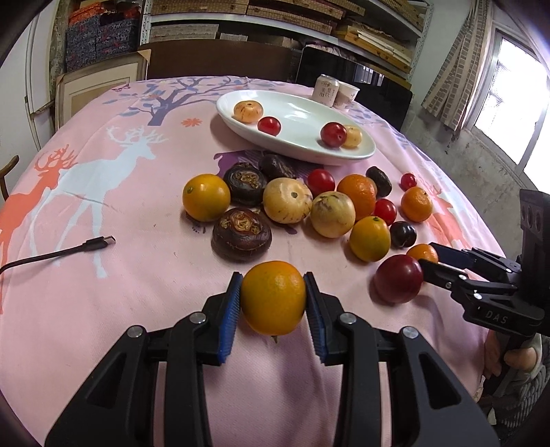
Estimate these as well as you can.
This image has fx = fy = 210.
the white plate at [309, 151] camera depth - 214 millimetres
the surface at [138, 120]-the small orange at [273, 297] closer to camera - The small orange at [273, 297]
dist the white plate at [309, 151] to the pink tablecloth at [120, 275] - 208 millimetres
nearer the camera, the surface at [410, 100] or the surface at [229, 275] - The surface at [229, 275]
